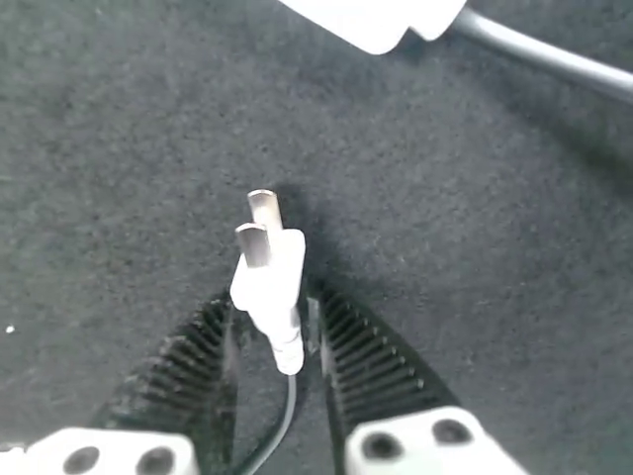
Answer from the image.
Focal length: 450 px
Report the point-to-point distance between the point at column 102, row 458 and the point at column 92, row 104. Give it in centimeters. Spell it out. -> seven centimetres
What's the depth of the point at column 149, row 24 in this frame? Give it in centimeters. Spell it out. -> nine centimetres
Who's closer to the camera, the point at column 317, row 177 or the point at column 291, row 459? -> the point at column 317, row 177
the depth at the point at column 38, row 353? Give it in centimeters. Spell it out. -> thirteen centimetres
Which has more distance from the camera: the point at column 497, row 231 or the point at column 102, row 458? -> the point at column 497, row 231
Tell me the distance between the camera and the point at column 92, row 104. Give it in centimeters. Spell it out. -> ten centimetres
